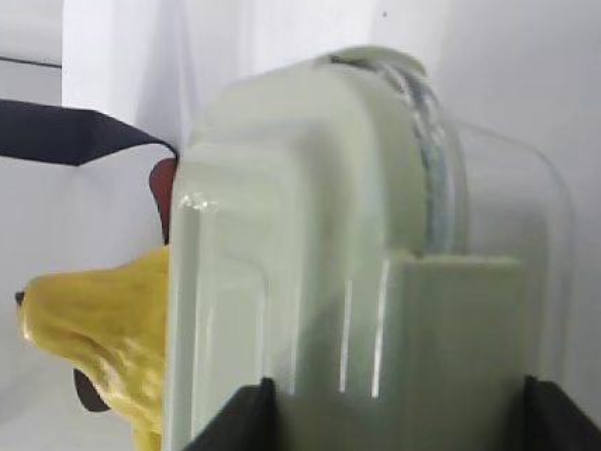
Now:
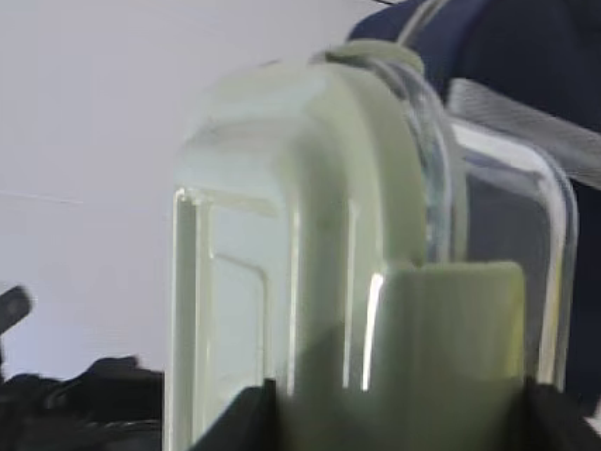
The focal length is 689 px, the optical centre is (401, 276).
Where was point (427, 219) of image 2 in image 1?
moved
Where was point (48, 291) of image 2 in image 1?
out of view
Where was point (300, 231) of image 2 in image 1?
moved
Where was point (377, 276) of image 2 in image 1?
moved
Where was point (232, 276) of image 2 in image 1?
moved
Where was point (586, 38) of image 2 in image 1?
out of view
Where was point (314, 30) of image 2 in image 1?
out of view
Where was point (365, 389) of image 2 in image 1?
moved
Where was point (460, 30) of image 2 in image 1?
out of view
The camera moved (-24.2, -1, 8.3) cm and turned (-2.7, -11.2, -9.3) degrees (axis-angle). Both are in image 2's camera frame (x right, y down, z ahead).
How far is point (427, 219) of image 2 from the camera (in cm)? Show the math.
Same point in image 1: it moved, so can't triangulate
Depth ≈ 10.3 cm
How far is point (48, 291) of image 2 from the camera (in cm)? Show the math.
Same point in image 1: out of view, so can't triangulate
Depth ≈ 96.0 cm
